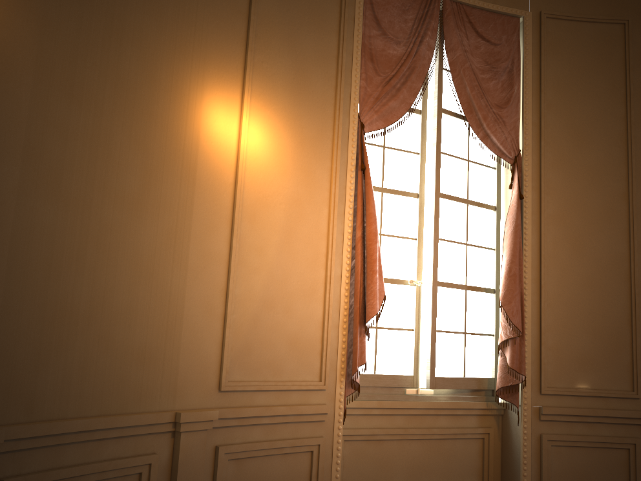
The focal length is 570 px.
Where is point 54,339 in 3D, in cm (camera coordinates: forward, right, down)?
(222, -101, 38)

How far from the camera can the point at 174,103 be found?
110 inches

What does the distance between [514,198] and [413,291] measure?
38.2 inches

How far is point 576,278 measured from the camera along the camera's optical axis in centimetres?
396

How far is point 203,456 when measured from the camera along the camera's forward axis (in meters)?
2.69

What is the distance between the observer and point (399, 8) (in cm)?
391

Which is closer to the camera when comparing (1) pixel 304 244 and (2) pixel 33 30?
(2) pixel 33 30

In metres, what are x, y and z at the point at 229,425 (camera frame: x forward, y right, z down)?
(2.84, -0.45, 0.92)

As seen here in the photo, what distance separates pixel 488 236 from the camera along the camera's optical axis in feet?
13.7

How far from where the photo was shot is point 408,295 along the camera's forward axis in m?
3.89

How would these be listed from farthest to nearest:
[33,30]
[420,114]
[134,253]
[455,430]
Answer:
[420,114] > [455,430] > [134,253] > [33,30]

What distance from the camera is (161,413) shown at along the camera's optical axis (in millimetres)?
2552

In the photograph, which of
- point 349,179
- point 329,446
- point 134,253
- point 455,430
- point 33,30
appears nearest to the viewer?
point 33,30

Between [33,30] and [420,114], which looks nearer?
[33,30]

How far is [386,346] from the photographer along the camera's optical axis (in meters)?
3.77

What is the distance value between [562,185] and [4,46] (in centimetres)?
348

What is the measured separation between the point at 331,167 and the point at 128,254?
1413mm

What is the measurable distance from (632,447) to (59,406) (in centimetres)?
353

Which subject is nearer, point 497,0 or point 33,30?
point 33,30

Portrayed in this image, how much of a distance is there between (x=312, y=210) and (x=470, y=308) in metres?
1.42

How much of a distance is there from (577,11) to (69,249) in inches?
157

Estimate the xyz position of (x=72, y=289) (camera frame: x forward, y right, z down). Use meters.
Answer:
(2.30, -0.97, 0.19)

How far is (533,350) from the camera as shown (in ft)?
12.6
